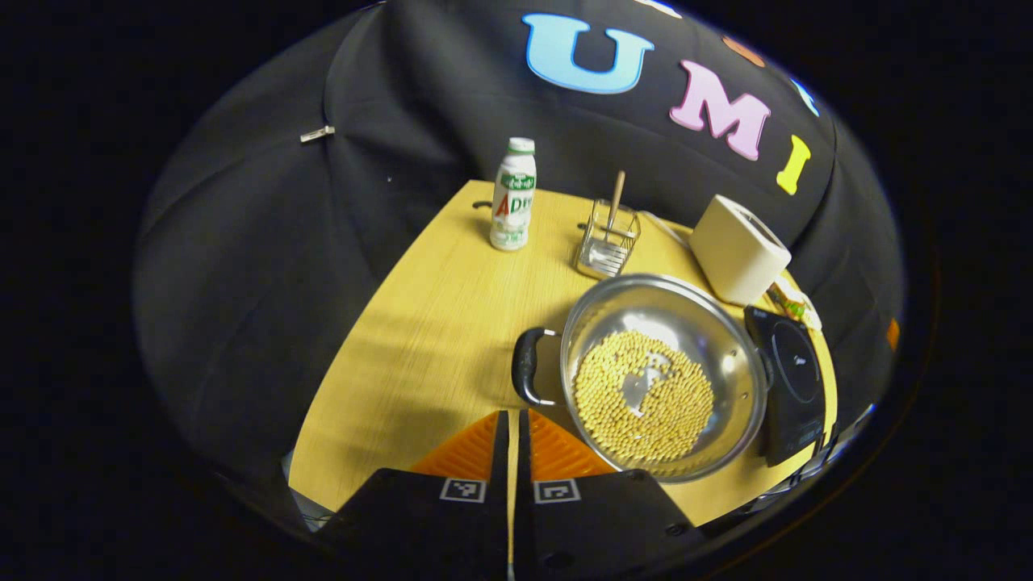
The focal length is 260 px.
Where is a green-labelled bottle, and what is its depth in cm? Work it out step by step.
Location: (513, 194)
Edges: (494, 191), (534, 197)
Apparent span = sqrt((534 - 494)^2 + (197 - 191)^2) = 40 px
True span: about 5.6 cm
Depth = focal length * true span / apparent span = 260 * 5.6 / 40 = 36.4 cm
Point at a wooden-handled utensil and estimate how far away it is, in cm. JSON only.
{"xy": [616, 194], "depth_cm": 37.7}
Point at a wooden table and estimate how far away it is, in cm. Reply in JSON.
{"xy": [420, 339], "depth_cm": 27.6}
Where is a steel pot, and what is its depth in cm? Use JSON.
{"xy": [725, 355], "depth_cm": 25.4}
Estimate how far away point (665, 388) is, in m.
0.26
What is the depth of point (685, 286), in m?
0.29
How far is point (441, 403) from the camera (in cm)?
22.8
